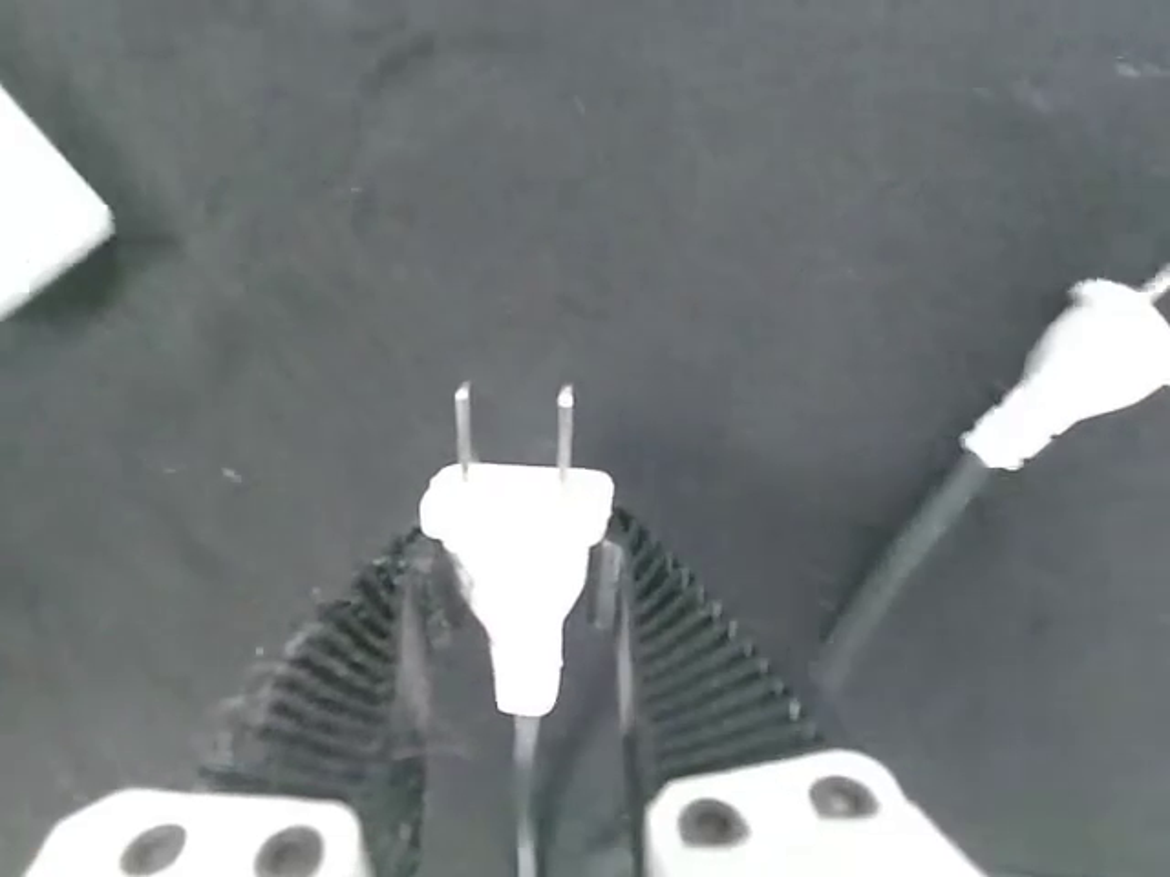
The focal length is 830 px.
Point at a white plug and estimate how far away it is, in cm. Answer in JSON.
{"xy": [518, 528], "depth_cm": 11.7}
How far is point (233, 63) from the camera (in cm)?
13.5
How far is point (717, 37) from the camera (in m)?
0.140
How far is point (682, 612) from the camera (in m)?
0.104
